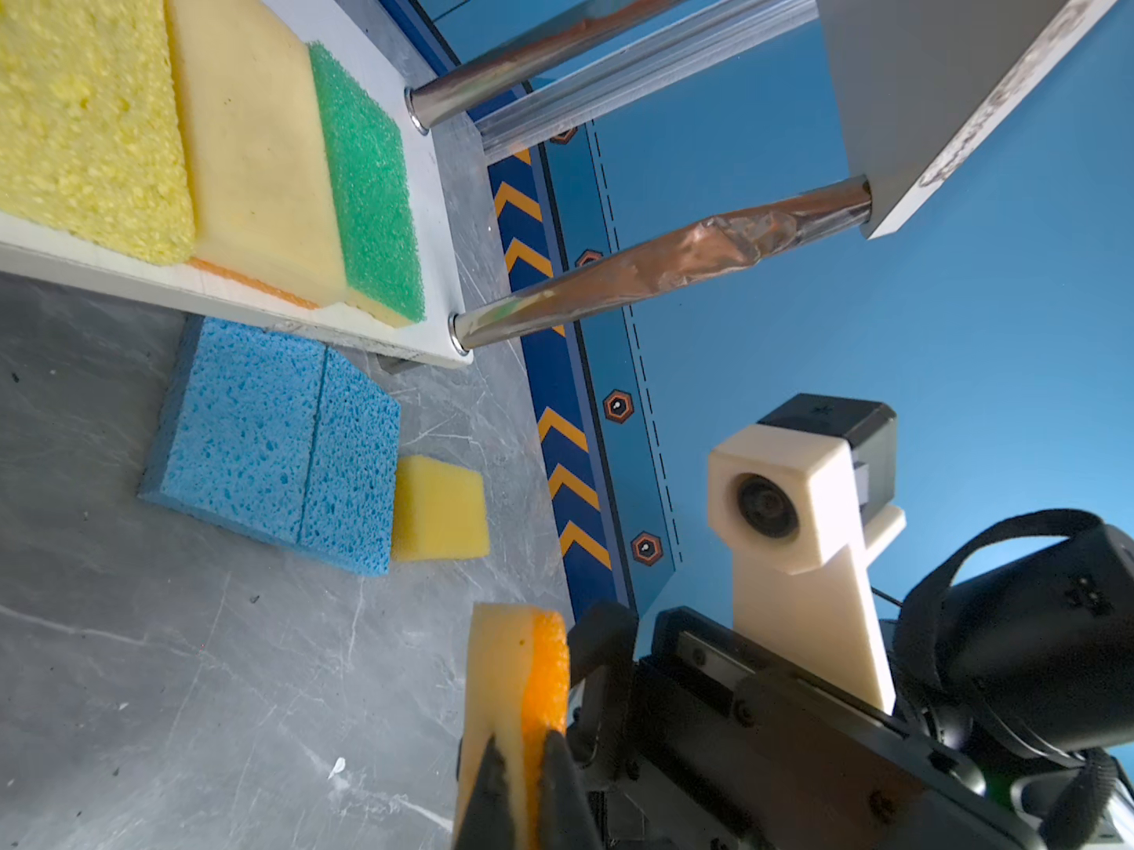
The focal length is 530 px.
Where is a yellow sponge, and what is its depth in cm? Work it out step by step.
Pixel: (437, 492)
Opposite edges: (440, 461), (440, 558)
Size in the image = 558 − 461 = 97 px
Actual size ≈ 7.0 cm
Distance from the camera = focal length × actual size ÷ size in the image = 530 × 7.0 ÷ 97 = 38.2 cm
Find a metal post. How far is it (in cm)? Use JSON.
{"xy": [725, 243], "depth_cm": 32.1}
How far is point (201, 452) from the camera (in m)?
0.236
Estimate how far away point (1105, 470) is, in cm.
59.4
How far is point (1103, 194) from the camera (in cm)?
58.2
